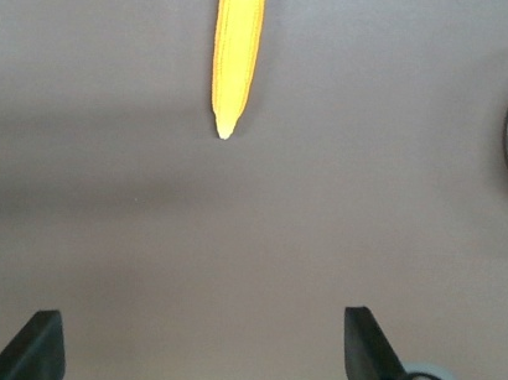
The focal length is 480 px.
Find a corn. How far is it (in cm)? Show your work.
Position in the image: (240, 9)
Endpoints: (215, 43), (258, 49)
Apparent size = √((258 − 215)² + (49 − 43)²) = 43 px
Actual size ≈ 4.9 cm
Depth = focal length × actual size / apparent size = 480 × 4.9 / 43 = 54.7 cm
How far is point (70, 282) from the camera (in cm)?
64.4
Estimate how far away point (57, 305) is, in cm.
65.1
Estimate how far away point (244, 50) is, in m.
0.541
